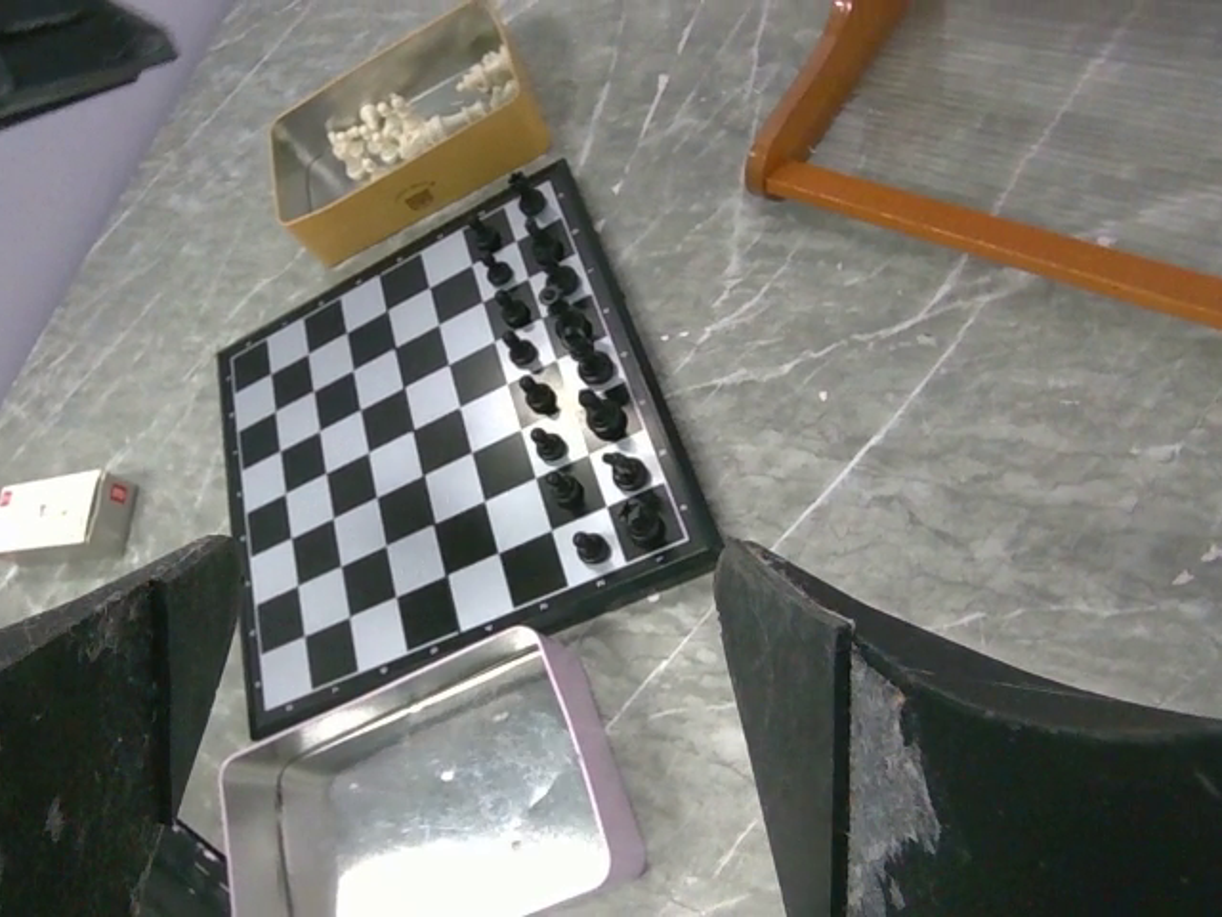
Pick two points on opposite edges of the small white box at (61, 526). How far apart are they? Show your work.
Physical size: about 6.0 cm
Edge pixels: (57, 477), (64, 559)
Size in pixels = sqrt((64 - 57)^2 + (559 - 477)^2) = 82 px
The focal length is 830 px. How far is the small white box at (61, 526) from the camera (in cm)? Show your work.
Distance from the camera = focal length * physical size / size in pixels = 830 * 6.0 / 82 = 60.7 cm
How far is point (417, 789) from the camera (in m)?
0.42
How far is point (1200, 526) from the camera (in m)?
0.33
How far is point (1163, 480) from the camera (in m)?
0.34
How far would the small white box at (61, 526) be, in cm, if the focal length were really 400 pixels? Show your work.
Distance from the camera = focal length * physical size / size in pixels = 400 * 6.0 / 82 = 29.3 cm
